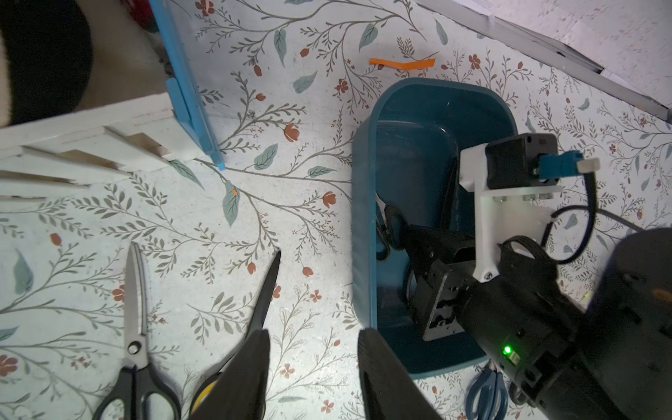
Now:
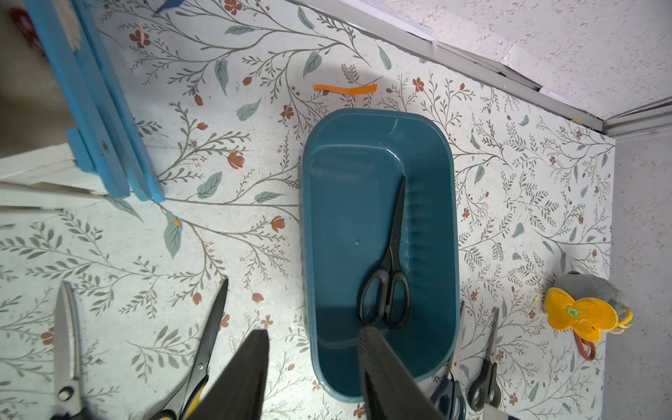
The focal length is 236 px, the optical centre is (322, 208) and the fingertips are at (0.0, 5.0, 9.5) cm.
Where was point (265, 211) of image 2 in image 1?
[317, 186]
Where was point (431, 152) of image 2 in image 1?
[490, 132]
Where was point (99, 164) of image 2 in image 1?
[194, 116]
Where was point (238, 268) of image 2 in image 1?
[290, 241]
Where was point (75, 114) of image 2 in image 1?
[173, 64]
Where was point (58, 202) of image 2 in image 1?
[136, 162]
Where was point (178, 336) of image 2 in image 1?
[233, 303]
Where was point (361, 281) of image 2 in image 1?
[408, 263]
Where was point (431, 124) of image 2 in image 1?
[496, 97]
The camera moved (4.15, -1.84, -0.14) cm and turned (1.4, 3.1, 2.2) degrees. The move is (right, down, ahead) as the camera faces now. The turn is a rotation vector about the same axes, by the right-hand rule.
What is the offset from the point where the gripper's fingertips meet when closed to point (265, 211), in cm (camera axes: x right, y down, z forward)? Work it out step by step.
Match in image 1: (317, 186)
Lens distortion: small
Corrected for the turn = (317, 186) rotated by (-1.4, -3.1, -2.2) degrees = (303, 192)
Shift in x = 303 - 265 = 38 px
Pixels from centre = 303 - 322 = -19 px
Depth = (focal length · move right - pixels from centre · move ahead) / shift = (236 · 4.15 - (-19) · (-0.14)) / 38 = (979.4 - 2.66) / 38 = 976.74 / 38 = 25.7 cm
Right of the camera = (x - centre x) · depth / focal length = (265 - 322) · 25.7 / 236 = -6.2 cm
Down from the camera = (y - centre y) · depth / focal length = (211 - 208) · 25.7 / 236 = 0.3 cm
From the fingertips = (right, down, depth) - fingertips = (-6.2, 0.3, 25.7) - (0.0, 5.0, 9.5) = (-6.2, -4.7, 16.2) cm
Between the fingers? no
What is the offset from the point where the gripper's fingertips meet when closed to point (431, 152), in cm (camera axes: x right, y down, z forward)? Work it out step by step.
Match in image 1: (490, 132)
Lens distortion: small
Corrected for the turn = (490, 132) rotated by (-1.4, -3.1, -2.2) degrees = (468, 135)
Shift in x = 468 - 431 = 37 px
Pixels from centre = 468 - 322 = 146 px
Depth = (focal length · move right - pixels from centre · move ahead) / shift = (236 · 4.15 - 146 · (-0.14)) / 37 = (979.4 - (-20.44)) / 37 = 999.84 / 37 = 27.0 cm
Right of the camera ≈ 12.6 cm
Down from the camera ≈ -6.0 cm
From the fingertips = (right, down, depth) - fingertips = (12.6, -6.0, 27.0) - (0.0, 5.0, 9.5) = (12.6, -11.0, 17.5) cm
Between the fingers? no
